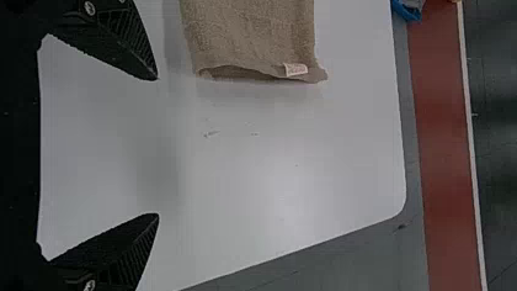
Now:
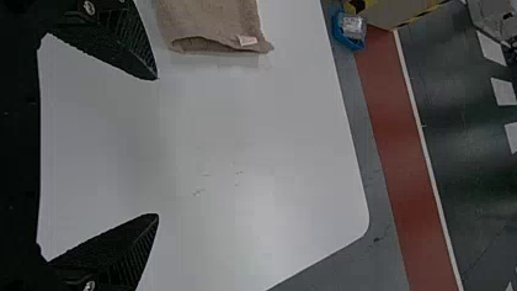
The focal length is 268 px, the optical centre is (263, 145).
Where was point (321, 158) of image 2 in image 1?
[362, 120]
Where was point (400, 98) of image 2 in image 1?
[452, 80]
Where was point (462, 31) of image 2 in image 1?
out of view
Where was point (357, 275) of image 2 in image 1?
[375, 259]
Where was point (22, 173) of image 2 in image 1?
on the gripper
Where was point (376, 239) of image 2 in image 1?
[401, 226]
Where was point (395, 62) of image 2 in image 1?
[453, 39]
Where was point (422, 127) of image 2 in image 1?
[472, 117]
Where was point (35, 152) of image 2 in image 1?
on the gripper
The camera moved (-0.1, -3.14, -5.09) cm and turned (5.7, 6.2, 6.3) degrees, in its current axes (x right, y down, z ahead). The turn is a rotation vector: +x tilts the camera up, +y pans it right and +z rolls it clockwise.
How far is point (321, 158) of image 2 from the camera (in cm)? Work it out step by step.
Match in image 1: (362, 120)
Lens distortion: small
Without the rotation = (362, 120) rotated by (-5.7, -6.2, -6.3) degrees = (328, 138)
Disparity in y = 138 − 158 = -20 px
Pixels from centre = 138 − 145 = -7 px
Depth = (focal length × move down − pixels from centre × move ahead) ÷ disparity = (268 × (-3.14) − (-7) × (-5.09)) ÷ (-20) = (-841.52 − 35.63) ÷ (-20) = -877.15 ÷ (-20) = 43.9 cm
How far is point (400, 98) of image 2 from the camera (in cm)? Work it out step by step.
Match in image 1: (452, 80)
Lens distortion: small
Without the rotation = (452, 80) rotated by (-5.7, -6.2, -6.3) degrees = (402, 94)
Disparity in y = 94 − 98 = -4 px, too small to triangulate
Depth ≈ 254.1 cm
